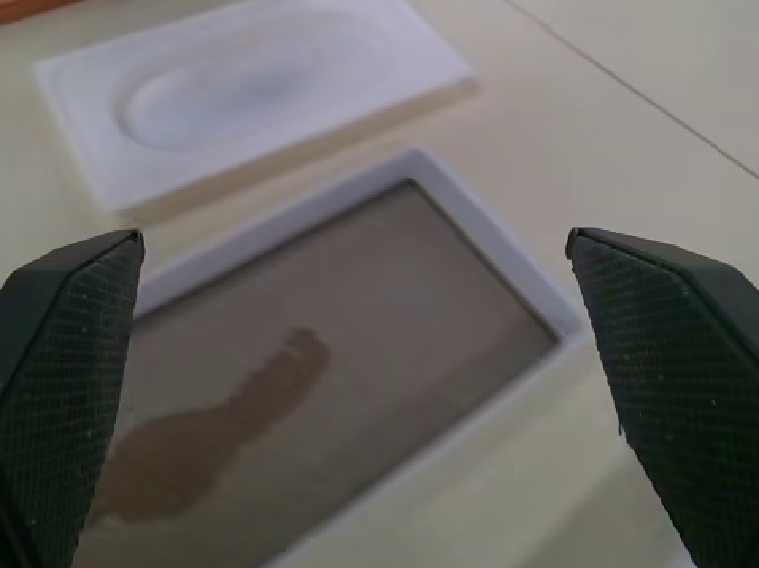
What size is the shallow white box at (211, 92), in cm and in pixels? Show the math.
Actual span ≈ 17.4 cm
Opposite edges: (68, 140), (424, 22)
Apparent span = √((424 − 68)² + (140 − 22)²) = 375 px
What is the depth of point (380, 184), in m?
0.240
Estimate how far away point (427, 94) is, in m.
0.274
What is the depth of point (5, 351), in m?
0.064
